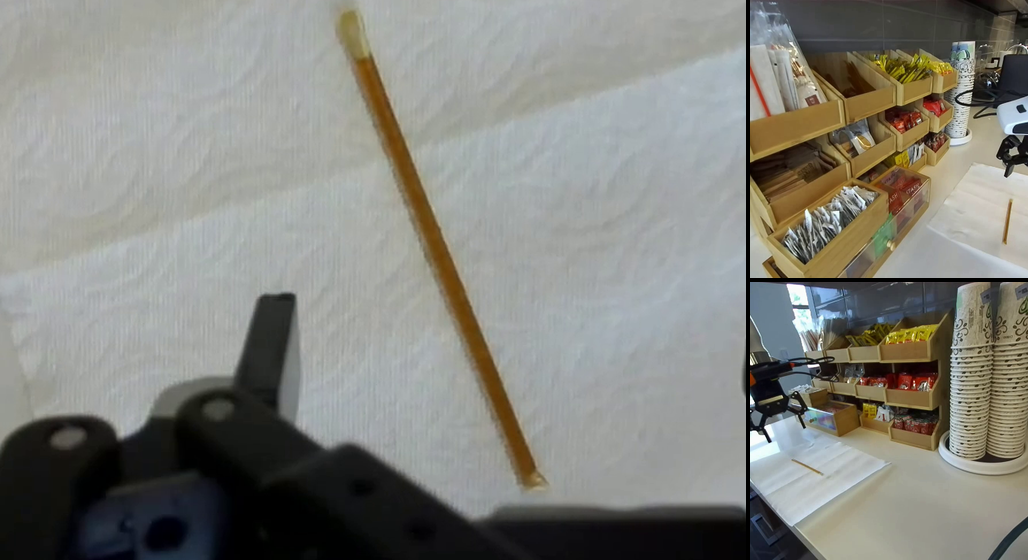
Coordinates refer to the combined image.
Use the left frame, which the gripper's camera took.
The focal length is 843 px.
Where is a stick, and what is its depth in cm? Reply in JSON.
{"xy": [443, 250], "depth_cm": 26.7}
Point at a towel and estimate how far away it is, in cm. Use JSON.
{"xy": [145, 142], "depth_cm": 27.9}
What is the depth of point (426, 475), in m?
0.275
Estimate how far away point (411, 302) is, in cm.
27.2
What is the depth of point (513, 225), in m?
0.266
